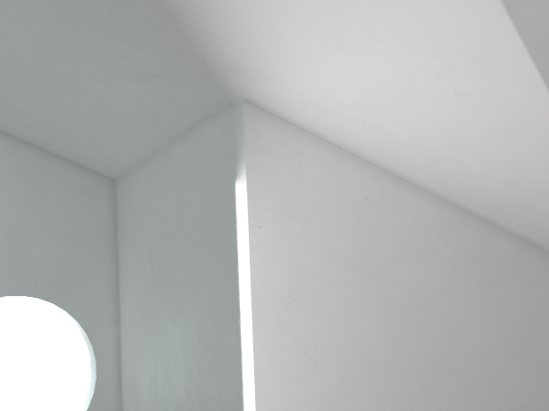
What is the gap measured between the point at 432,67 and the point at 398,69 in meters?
0.16

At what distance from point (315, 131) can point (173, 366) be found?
6.93ft

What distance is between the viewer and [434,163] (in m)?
3.95

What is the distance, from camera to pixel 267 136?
4.04 meters

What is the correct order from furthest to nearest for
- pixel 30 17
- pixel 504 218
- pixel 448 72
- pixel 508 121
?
pixel 504 218
pixel 30 17
pixel 508 121
pixel 448 72

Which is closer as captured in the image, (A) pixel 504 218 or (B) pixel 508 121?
(B) pixel 508 121

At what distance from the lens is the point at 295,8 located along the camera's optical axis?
9.65 ft

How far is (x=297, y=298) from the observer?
402cm

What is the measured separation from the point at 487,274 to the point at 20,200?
13.5 feet

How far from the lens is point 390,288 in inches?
167

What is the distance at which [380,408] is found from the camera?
13.6ft

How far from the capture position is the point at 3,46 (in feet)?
14.9

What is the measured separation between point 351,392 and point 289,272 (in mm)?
717

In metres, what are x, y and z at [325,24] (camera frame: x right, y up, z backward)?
(0.19, 0.68, -2.98)

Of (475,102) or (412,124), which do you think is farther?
(412,124)

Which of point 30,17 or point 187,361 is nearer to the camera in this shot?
point 30,17

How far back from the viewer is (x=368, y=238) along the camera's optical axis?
13.8 ft

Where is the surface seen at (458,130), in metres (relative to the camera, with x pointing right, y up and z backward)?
(0.81, 0.33, -3.48)

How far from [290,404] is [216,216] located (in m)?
1.14

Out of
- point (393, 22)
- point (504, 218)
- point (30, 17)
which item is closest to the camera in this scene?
point (393, 22)

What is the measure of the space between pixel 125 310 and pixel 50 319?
425cm

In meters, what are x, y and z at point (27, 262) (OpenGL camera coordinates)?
(-2.13, -0.49, -6.73)

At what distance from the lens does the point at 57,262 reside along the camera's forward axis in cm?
683
